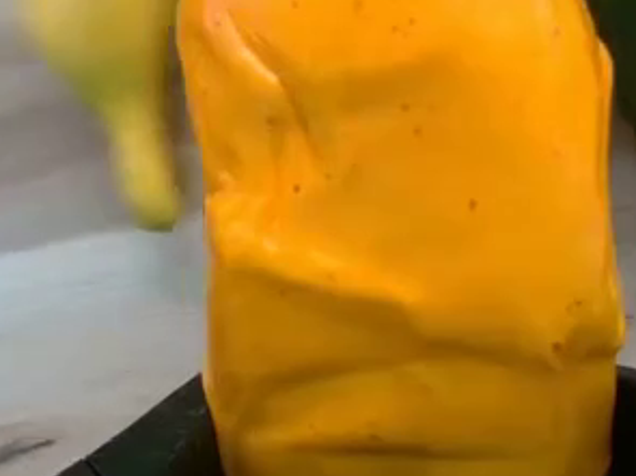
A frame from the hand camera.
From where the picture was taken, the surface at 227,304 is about 0.08m away.
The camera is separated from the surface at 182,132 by 0.17m.
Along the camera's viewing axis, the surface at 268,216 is 0.08m out.
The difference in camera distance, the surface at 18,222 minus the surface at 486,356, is 0.10m.
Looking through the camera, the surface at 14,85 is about 0.18m away.
